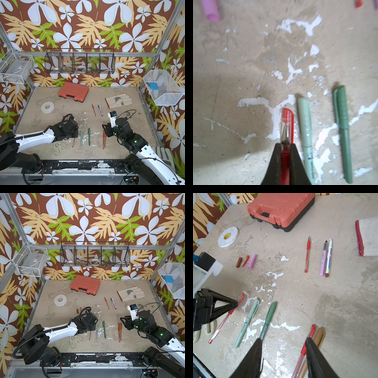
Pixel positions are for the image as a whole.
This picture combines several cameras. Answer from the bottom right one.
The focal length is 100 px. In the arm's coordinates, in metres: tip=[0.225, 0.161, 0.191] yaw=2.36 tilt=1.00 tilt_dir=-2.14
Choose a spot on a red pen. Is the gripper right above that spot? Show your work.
Red pen: at (219, 328)
Spot straight below the gripper: (305, 345)
Error right in the image: about -0.269 m
Error up in the image: about 0.046 m
Image right, in the arm's axes = (cos(yaw), sin(yaw)) = (cos(2.36), sin(2.36)) = (-0.710, 0.704)
Image up, in the arm's axes = (-sin(yaw), cos(yaw)) = (-0.704, -0.710)
Move = error right * image right + error up * image up = -0.269 * (-0.710, 0.704) + 0.046 * (-0.704, -0.710) = (0.159, -0.222) m
Goal = tip + move = (0.225, 0.161) + (0.159, -0.222) = (0.384, -0.061) m
Length of the move = sqrt(0.159^2 + (-0.222)^2) = 0.273 m
Lined up (within 0.02 m)? 0.273 >= 0.02, so no
